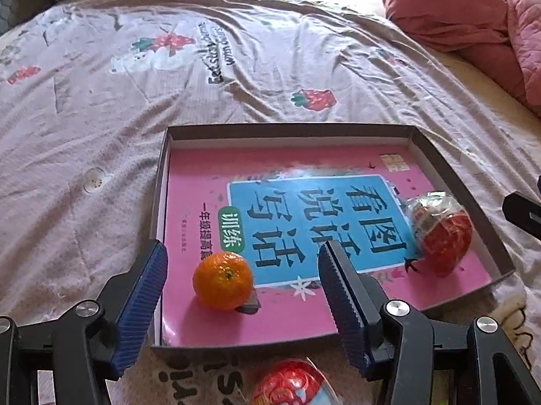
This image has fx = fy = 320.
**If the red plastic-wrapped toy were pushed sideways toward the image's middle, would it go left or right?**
left

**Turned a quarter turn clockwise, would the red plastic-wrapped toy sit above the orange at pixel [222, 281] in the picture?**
no

